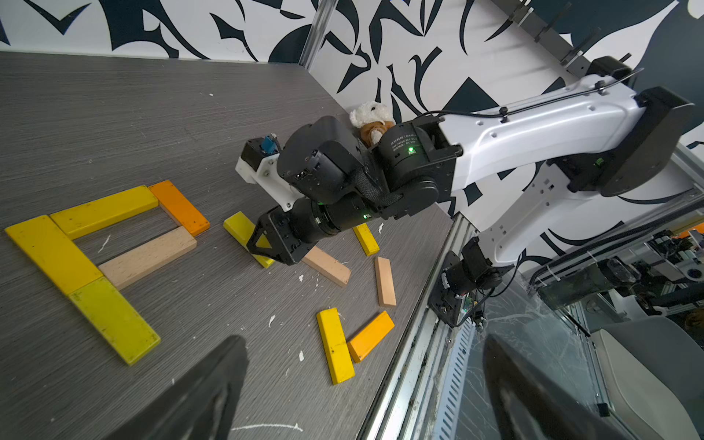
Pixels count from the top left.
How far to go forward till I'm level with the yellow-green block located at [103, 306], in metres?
0.117
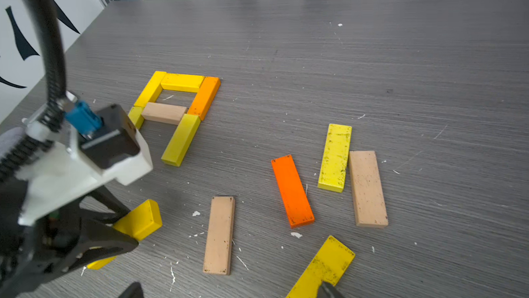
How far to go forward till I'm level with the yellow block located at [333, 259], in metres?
0.106
